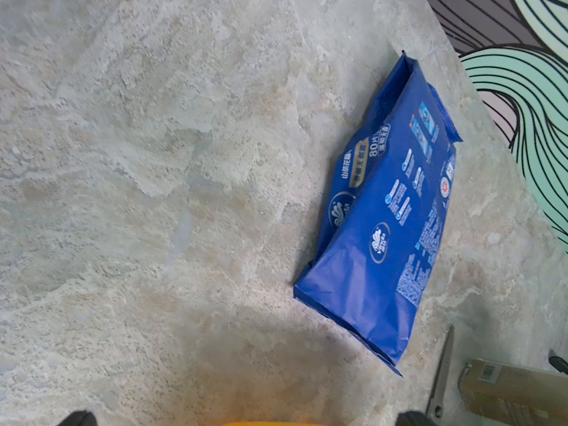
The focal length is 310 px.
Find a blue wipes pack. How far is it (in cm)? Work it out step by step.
Pixel: (361, 283)
Edges: (346, 329), (426, 82)
Apparent span = sqrt((426 - 346)**2 + (329 - 82)**2) = 260 px
True span ~ 20.0 cm
Distance from the camera = focal length * true span / apparent span = 310 * 20.0 / 260 = 23.8 cm
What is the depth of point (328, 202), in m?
0.23
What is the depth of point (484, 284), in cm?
36.2
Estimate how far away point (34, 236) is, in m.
0.15
